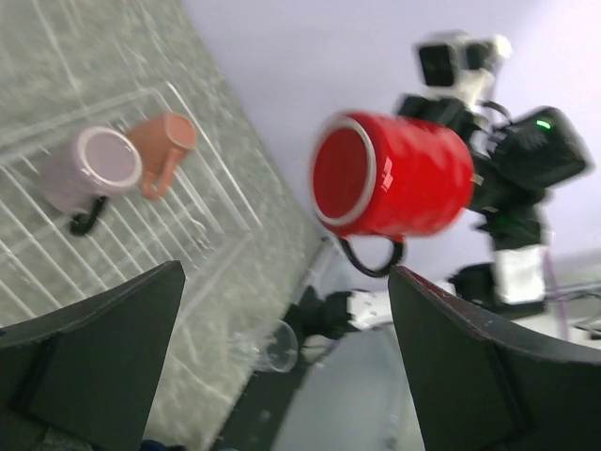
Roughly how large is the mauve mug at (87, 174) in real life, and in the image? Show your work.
Actual span ≈ 12.2 cm
Edge pixels: (55, 207), (125, 137)
Span in the image = √((125 − 55)² + (207 − 137)²) = 99 px
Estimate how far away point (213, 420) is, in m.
0.57
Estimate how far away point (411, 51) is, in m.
0.72
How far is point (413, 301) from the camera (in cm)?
11.6
